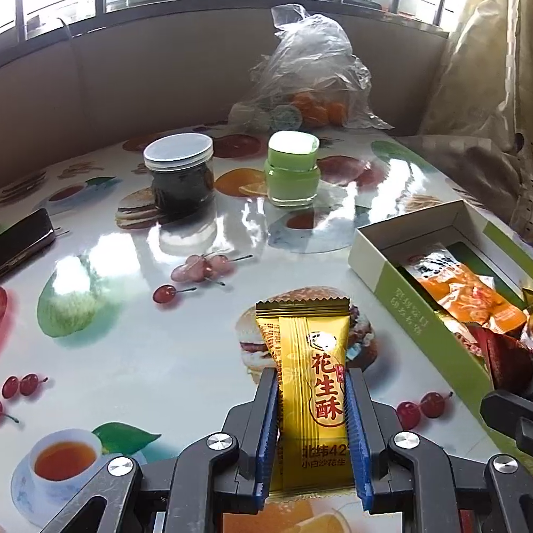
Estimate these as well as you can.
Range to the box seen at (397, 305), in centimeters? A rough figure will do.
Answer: 23 centimeters
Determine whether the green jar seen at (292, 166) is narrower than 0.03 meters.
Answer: No
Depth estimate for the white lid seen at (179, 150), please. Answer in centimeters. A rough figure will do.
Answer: 27 centimeters
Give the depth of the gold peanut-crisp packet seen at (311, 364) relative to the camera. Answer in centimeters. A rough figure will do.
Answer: 12 centimeters
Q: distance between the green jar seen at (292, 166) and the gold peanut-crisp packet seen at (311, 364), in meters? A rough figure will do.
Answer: 0.22 meters
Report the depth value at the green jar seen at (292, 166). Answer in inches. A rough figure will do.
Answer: 11 inches
